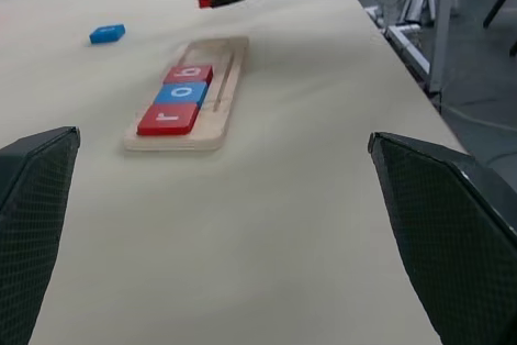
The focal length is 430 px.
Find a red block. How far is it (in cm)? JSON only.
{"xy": [164, 120], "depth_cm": 23.2}
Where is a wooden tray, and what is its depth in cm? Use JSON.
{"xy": [224, 54], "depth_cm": 31.6}
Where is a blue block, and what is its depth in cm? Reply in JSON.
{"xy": [180, 92], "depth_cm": 26.2}
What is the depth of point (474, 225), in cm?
6.5
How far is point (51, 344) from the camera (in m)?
0.104
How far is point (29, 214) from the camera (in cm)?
7.0
